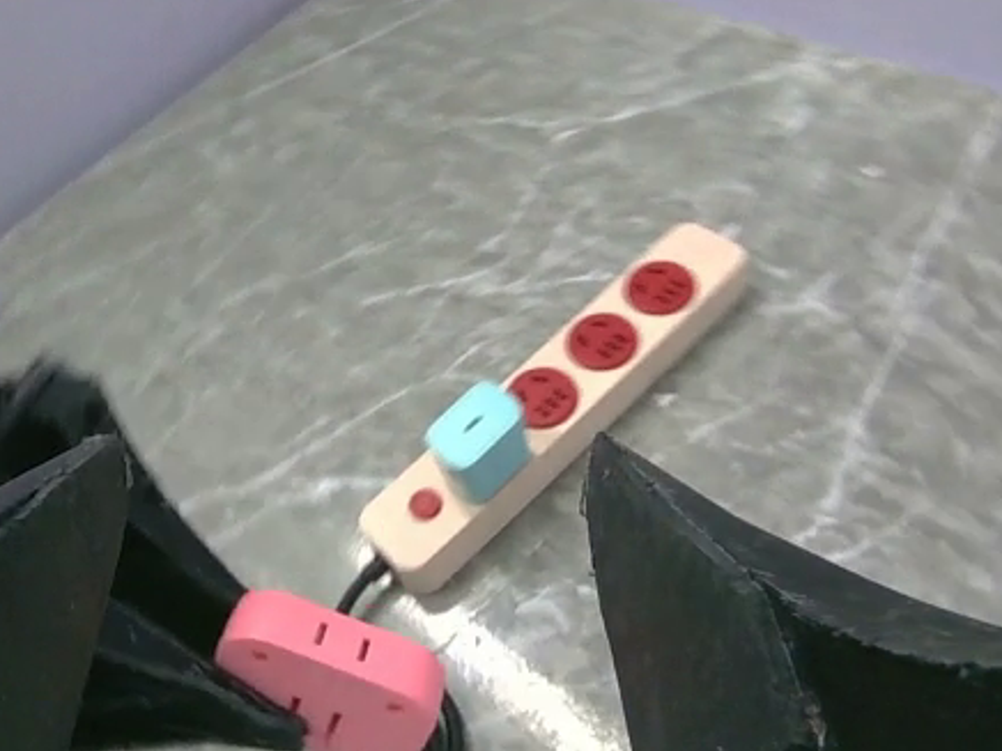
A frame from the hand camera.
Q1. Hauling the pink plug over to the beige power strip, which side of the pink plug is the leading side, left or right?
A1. right

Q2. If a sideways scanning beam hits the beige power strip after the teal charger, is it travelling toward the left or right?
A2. right

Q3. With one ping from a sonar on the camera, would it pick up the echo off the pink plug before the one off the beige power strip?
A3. yes

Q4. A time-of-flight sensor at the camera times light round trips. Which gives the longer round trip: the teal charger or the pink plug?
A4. the teal charger

